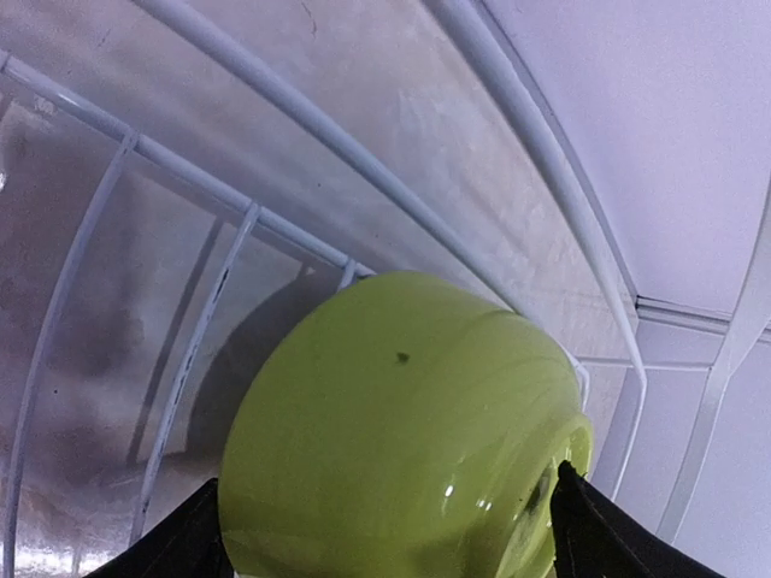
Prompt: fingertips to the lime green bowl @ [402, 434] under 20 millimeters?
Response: Nope

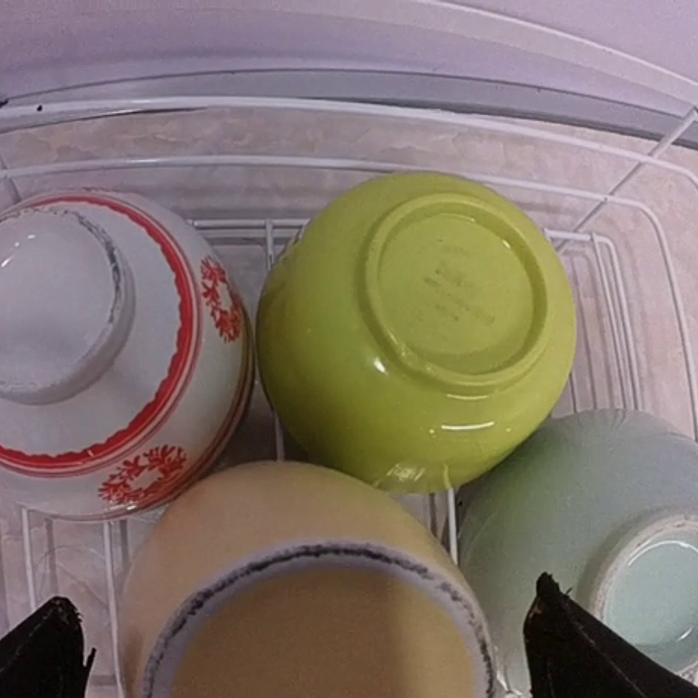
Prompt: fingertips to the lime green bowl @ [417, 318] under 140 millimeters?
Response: Yep

